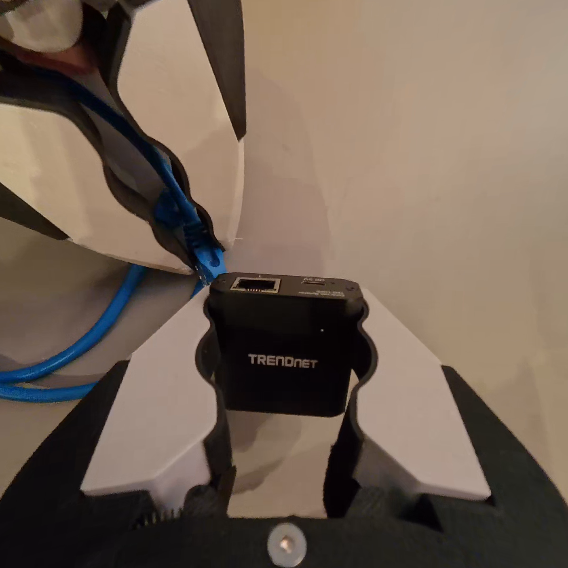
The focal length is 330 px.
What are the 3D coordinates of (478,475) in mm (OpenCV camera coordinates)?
(38, 38, 59)

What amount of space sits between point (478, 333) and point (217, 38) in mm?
195

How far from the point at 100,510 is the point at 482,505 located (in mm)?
68

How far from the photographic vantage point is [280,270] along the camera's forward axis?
0.175m

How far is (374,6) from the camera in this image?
7.73 inches

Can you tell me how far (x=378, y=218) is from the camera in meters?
0.189

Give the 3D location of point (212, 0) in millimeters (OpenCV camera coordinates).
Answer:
(-18, -68, 90)

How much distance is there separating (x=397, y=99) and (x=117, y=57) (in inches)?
6.16

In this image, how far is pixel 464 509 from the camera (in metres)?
0.054

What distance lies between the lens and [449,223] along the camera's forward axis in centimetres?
19.8

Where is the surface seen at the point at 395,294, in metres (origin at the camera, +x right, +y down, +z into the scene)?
(0.064, 0.008, 0.187)

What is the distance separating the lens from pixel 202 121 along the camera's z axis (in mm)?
107

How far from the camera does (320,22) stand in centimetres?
18.9

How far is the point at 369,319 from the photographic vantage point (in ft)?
0.357

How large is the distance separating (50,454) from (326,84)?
200 mm

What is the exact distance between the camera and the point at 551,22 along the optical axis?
0.221 metres
